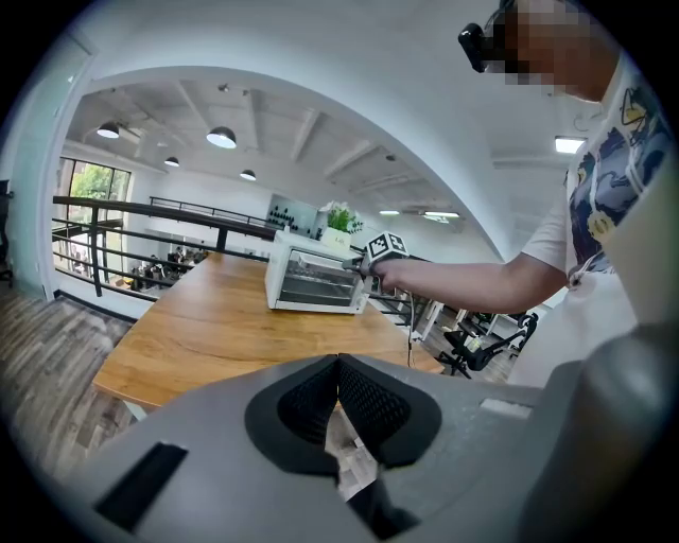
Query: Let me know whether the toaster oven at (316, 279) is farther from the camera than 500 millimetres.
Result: yes
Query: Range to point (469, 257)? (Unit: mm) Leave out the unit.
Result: 4526
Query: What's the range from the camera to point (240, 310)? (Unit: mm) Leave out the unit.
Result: 526
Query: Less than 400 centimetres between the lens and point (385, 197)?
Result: no
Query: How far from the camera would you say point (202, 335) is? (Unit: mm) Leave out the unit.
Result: 347
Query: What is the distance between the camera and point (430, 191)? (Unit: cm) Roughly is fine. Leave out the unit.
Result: 416
